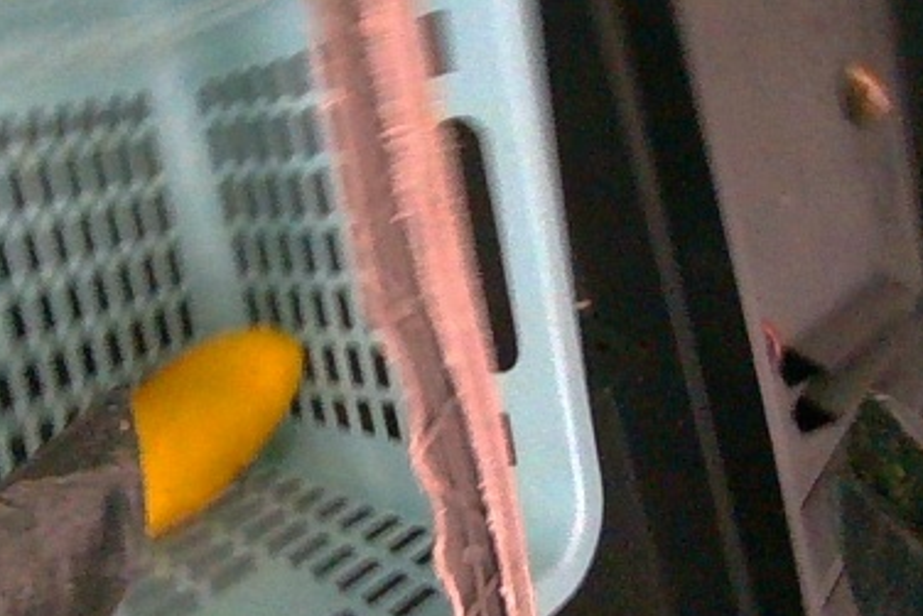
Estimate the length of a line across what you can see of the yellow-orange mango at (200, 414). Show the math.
Real span ≈ 5.8 cm
Opposite edges: (157, 371), (249, 463)
Apparent span = √((249 - 157)² + (463 - 371)²) = 130 px
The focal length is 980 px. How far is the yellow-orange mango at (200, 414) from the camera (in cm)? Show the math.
Depth = focal length × real span / apparent span = 980 × 5.8 / 130 = 43.7 cm
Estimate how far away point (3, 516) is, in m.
0.077
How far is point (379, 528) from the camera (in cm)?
41.3
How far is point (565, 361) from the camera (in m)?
0.384
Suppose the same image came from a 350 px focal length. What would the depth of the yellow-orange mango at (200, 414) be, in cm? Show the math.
Depth = focal length × real span / apparent span = 350 × 5.8 / 130 = 15.6 cm
